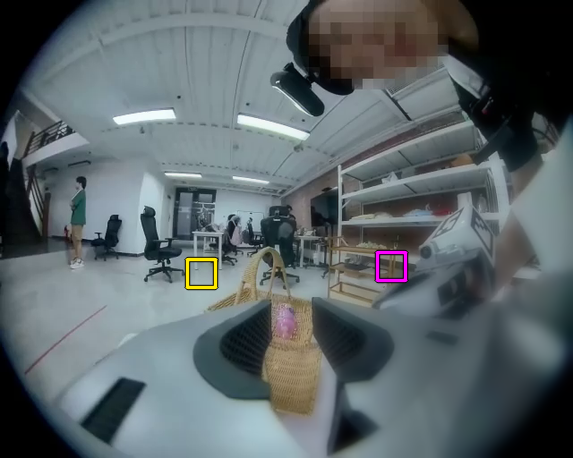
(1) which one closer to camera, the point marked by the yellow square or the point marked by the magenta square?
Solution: the point marked by the magenta square
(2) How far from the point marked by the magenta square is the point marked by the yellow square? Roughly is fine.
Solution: 9 ft
